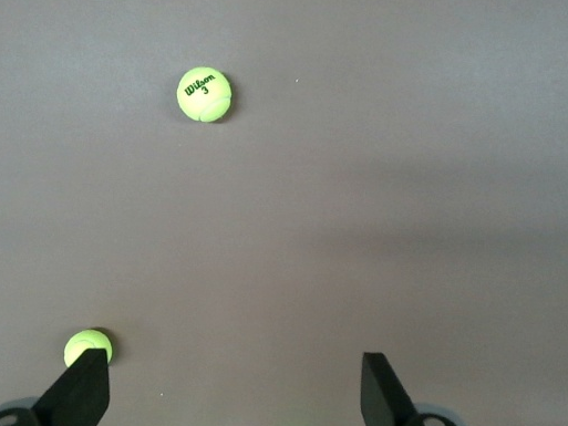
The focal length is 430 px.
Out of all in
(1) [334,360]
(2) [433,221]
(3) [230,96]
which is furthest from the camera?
(1) [334,360]

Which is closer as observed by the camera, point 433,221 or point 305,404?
point 433,221

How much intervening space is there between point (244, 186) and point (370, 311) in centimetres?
26.8

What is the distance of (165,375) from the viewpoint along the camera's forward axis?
672mm

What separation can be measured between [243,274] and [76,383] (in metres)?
0.516

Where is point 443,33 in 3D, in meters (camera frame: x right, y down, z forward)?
(0.208, -0.235, 0.570)

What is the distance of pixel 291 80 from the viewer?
0.578m

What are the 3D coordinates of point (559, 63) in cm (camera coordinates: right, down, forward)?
(36.4, -19.8, 58.2)

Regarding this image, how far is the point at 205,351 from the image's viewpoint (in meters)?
0.664

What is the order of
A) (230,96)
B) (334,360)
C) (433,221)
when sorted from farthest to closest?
(334,360)
(433,221)
(230,96)

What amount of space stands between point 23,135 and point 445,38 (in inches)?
23.27

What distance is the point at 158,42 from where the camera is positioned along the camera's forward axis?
0.562 m

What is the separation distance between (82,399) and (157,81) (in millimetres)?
516

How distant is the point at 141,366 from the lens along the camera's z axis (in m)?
0.667

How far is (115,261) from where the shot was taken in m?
0.628

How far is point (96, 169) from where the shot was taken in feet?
1.959

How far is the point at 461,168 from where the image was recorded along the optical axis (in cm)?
61.0

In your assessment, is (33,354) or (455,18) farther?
(33,354)

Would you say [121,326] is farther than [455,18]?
Yes

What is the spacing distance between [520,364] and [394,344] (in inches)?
7.88

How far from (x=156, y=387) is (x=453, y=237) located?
1.686 ft

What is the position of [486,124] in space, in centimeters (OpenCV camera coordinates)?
(27.6, -12.1, 59.7)

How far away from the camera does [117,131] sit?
586mm
